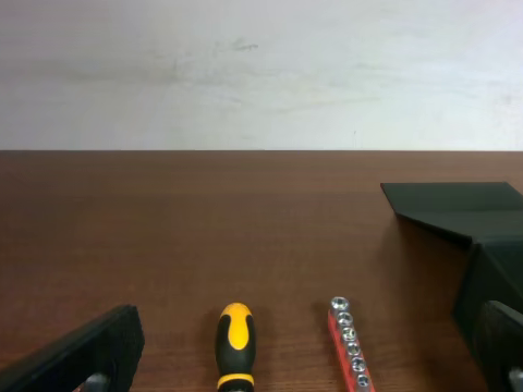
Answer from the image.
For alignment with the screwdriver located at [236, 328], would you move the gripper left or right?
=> Left.
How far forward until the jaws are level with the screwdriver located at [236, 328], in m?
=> Around 0.119 metres.
